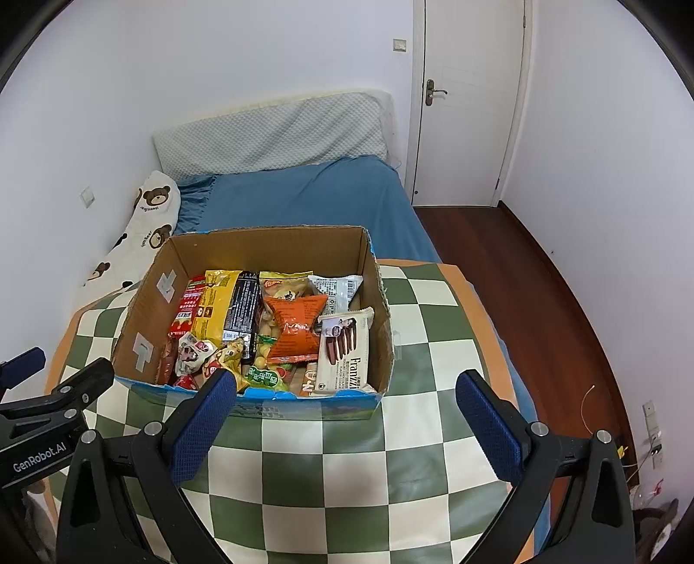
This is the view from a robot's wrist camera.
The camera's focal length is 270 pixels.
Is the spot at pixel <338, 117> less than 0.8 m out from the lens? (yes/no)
No
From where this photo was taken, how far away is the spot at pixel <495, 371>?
0.35 m
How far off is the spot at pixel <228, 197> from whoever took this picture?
1.32 m
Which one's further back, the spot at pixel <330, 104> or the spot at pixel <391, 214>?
The spot at pixel <330, 104>
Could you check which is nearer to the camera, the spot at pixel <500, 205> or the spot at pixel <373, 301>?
The spot at pixel <373, 301>
